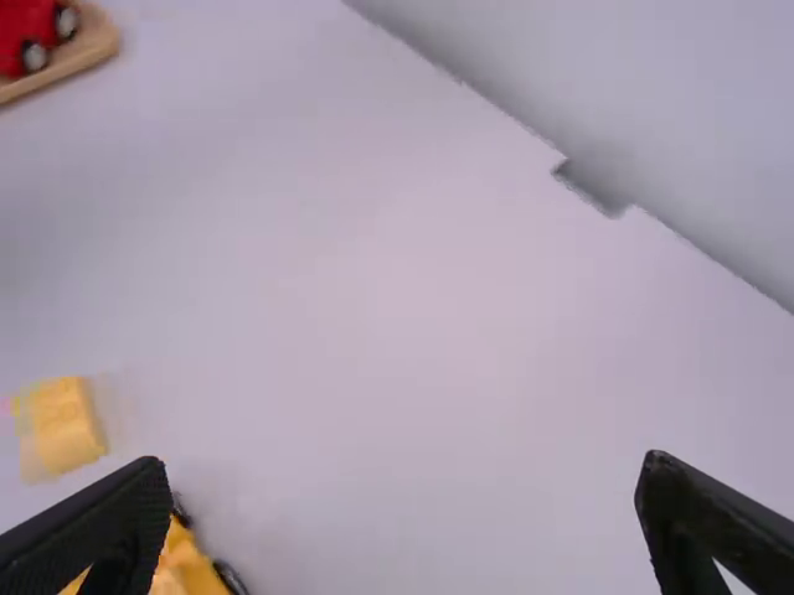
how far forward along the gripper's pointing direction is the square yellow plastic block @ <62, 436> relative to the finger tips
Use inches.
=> 4.9 inches
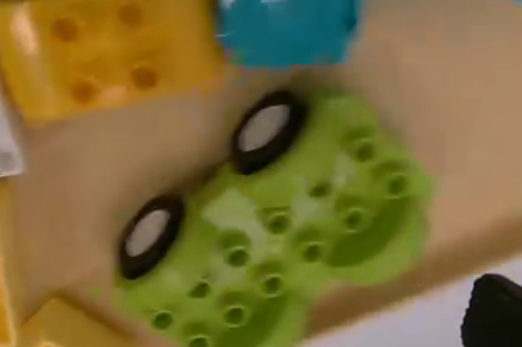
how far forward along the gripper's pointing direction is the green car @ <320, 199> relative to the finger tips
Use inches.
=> 2.6 inches
